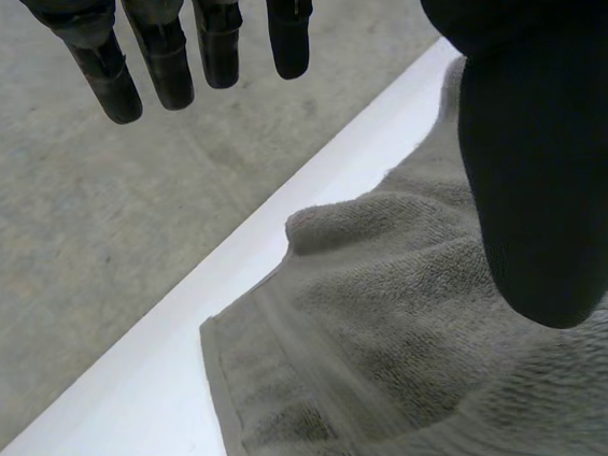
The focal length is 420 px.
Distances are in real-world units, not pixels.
<question>What is the distance between the spot at (84, 269) and the spot at (218, 102), measured point to point?</question>
<answer>12.8 inches</answer>
<question>How far into the scene is the spot at (158, 305), counting from the camera?</question>
<answer>25.0 inches</answer>
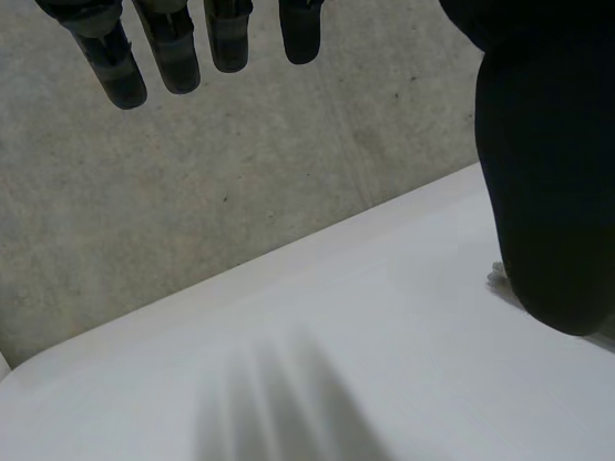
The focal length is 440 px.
<question>What is the distance between the spot at (426, 196) and the spot at (90, 300), measured point to point?</question>
<answer>18.9 inches</answer>
<question>How far into the scene is the spot at (131, 142), counting from the camera?</question>
<answer>23.6 inches</answer>
